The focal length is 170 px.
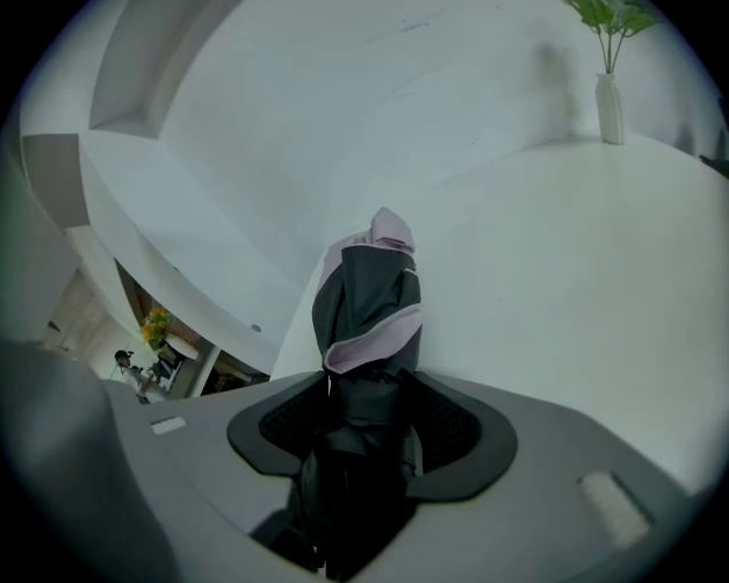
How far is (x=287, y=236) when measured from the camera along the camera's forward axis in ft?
1.329

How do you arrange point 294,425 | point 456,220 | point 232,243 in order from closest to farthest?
point 294,425 < point 456,220 < point 232,243

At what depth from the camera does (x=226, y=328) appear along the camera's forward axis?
417 mm

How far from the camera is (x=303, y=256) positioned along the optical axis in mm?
444

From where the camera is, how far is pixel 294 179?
306 mm

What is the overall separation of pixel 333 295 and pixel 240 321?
0.383 meters

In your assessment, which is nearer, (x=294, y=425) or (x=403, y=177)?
(x=294, y=425)

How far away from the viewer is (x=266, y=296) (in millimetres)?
450

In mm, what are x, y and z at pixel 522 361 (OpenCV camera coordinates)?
(95, 43, 79)

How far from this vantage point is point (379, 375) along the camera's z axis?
0.326 ft

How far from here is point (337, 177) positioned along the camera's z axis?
29.9 cm

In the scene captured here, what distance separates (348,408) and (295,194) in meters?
0.386

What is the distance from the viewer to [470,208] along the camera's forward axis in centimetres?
19.5

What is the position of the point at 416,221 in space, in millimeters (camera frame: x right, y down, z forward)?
(77, -106, 246)

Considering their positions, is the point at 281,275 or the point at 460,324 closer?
the point at 460,324

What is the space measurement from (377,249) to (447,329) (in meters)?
0.079

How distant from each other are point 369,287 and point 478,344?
0.273 ft
